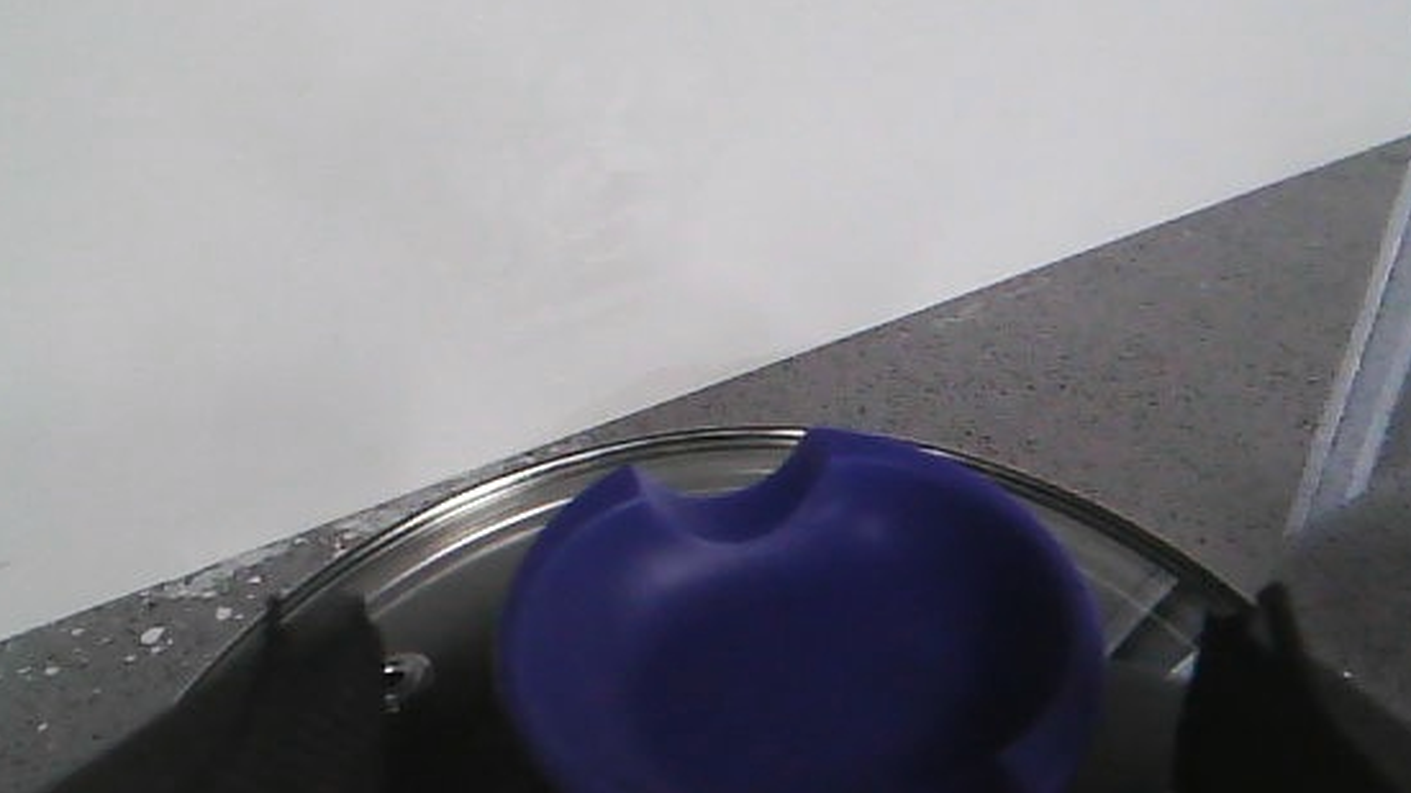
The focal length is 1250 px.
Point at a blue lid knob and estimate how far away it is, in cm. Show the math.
Pixel: (806, 658)
Opposite edges: (520, 728), (1099, 617)
Span in pixels = √((1099 − 520)² + (728 − 617)²) = 590 px
Actual span ≈ 5.9 cm
Depth = focal length × actual span ÷ span in pixels = 1250 × 5.9 ÷ 590 = 12.5 cm
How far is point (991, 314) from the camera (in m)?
0.541
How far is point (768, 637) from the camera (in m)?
0.136
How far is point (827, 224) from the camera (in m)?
0.494
